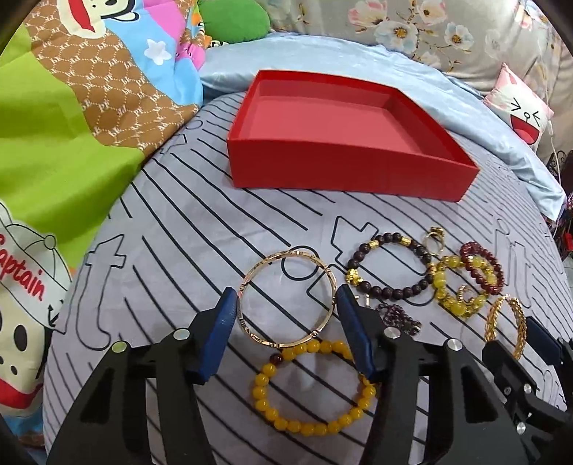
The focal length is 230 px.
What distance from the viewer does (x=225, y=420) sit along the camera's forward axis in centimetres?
8.7

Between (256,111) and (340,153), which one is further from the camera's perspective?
(256,111)

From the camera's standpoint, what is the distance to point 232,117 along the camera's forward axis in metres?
0.275

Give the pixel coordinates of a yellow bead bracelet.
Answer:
(310, 427)

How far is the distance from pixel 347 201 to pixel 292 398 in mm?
153

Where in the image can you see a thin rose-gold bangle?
[248,319]

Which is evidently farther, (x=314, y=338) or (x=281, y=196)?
(x=281, y=196)

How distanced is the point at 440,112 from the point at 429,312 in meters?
0.389

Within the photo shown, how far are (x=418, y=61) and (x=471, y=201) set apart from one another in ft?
3.563

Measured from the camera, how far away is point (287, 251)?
153 mm

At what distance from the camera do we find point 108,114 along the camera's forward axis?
177 mm

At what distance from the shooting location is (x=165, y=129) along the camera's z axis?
0.746 ft

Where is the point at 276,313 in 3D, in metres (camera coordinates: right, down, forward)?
(-0.006, 0.048, 0.128)

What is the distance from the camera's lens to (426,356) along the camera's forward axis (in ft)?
0.201

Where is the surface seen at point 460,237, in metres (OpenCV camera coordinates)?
(0.167, 0.005, 0.168)

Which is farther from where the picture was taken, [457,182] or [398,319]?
[457,182]

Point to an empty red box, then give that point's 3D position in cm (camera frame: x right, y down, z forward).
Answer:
[343, 118], at (8.2, -16.3, 28.6)

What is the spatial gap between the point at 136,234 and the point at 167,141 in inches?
5.84

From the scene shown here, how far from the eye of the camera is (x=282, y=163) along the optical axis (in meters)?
0.166

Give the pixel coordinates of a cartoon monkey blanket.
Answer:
(66,122)

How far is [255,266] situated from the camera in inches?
5.73
